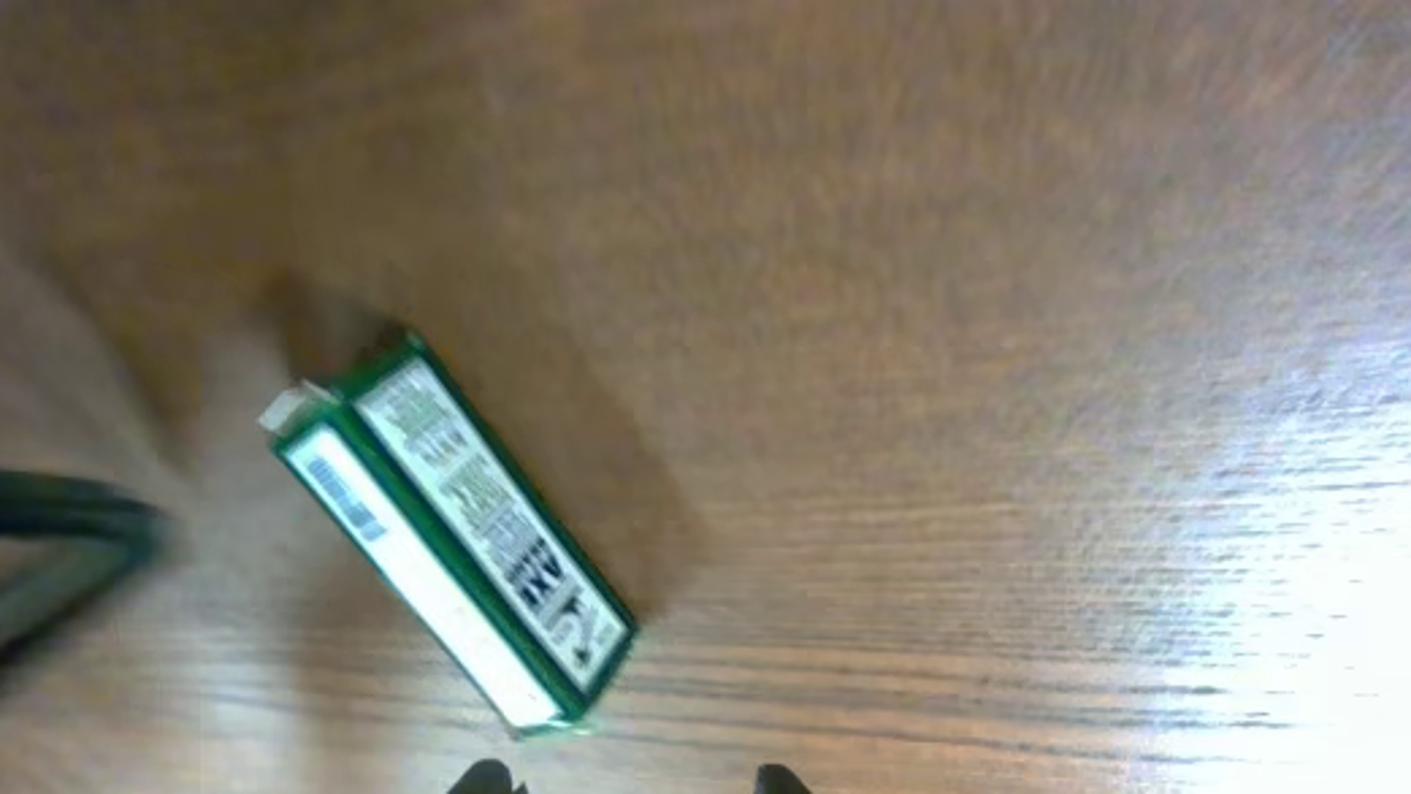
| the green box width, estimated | 4.0cm |
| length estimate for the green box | 9.5cm |
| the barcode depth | 19.1cm |
